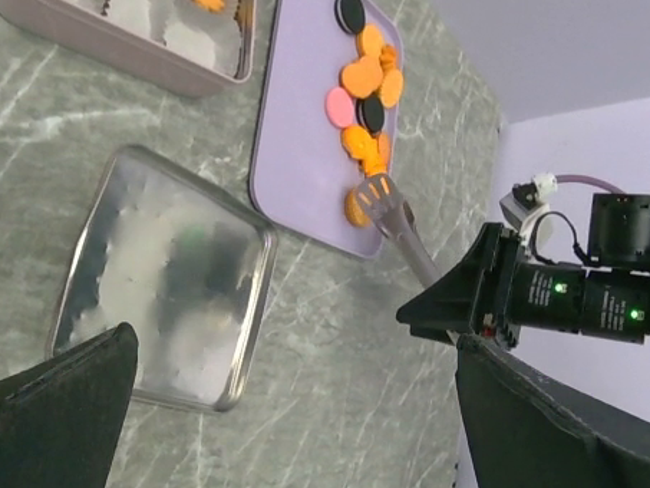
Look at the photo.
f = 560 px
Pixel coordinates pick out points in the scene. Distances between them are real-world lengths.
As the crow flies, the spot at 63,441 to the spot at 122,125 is 37.3 cm.
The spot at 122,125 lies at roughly 43.8 cm from the camera.
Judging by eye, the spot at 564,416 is 8.9 cm from the camera.
